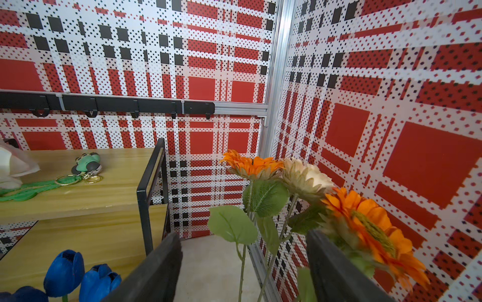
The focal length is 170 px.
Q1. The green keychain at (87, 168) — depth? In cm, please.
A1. 30.2cm

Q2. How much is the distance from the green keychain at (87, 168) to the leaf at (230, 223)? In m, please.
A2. 0.274m

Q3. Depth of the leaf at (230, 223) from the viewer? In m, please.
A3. 0.250m

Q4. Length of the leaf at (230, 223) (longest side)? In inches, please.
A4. 2.8in

